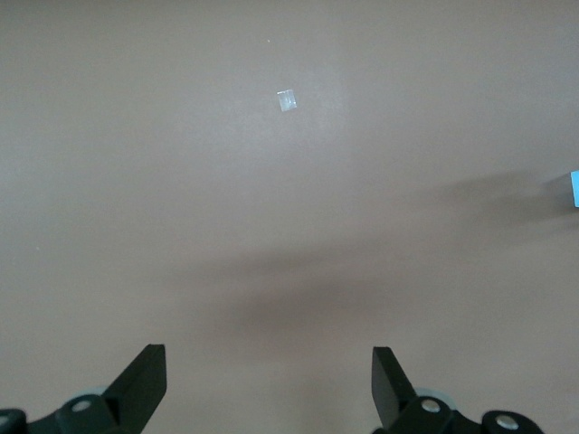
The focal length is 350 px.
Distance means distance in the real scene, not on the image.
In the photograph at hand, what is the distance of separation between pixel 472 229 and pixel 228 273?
16.48 inches

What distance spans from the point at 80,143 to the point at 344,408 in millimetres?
640

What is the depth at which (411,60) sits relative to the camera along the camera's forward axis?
54.3 centimetres

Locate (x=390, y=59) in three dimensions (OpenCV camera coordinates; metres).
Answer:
(0.152, -0.252, 0.542)

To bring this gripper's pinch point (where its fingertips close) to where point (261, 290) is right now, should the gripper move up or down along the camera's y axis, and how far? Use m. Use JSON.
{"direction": "down", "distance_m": 0.057}

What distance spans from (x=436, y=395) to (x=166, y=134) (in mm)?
653

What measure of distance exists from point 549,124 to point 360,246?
14.32 inches

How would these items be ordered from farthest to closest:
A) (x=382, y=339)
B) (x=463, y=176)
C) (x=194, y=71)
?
(x=382, y=339) > (x=463, y=176) > (x=194, y=71)

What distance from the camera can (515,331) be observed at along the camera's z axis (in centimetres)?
62.0

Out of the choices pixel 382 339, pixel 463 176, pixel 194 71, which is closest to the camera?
pixel 194 71

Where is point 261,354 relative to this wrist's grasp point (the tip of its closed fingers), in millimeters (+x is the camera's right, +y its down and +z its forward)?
(-43, 174, 452)

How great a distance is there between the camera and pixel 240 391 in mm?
626

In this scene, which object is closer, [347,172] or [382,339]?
[347,172]

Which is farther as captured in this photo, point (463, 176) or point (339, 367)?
point (339, 367)

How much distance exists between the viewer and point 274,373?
62.3cm

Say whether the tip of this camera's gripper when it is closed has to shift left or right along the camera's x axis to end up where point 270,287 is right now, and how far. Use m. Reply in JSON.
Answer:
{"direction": "left", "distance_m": 0.028}

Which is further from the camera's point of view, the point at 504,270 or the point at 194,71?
the point at 504,270

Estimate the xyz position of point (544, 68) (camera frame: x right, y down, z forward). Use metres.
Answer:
(0.398, -0.241, 0.549)

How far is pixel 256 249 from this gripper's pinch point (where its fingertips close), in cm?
42.4

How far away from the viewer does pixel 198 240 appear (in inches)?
22.86

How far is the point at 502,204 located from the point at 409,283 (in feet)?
0.67

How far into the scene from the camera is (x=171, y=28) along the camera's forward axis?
0.53m

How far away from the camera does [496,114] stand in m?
0.56

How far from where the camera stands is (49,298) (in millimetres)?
590

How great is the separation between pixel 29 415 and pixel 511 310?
34.52 inches

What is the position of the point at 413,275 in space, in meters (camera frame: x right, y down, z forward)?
(0.208, 0.093, 0.599)

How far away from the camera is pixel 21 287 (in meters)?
0.59
